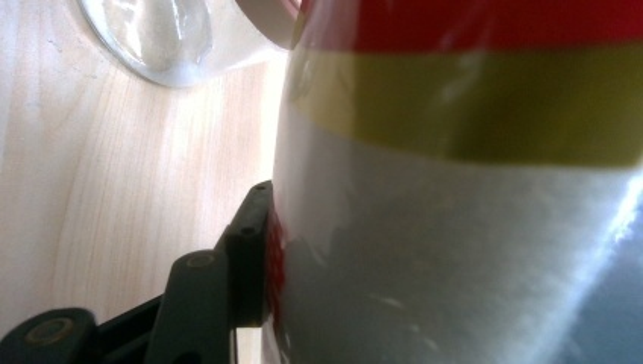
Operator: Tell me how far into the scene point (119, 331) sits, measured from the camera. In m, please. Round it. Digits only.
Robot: 0.06
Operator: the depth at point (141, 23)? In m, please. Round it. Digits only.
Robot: 0.16
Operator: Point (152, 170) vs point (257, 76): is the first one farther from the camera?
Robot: No
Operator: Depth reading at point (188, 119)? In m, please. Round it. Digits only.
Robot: 0.18
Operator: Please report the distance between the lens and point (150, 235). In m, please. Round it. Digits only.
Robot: 0.16
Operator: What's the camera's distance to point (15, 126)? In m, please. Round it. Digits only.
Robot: 0.12
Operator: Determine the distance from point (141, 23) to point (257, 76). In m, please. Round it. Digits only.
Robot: 0.09
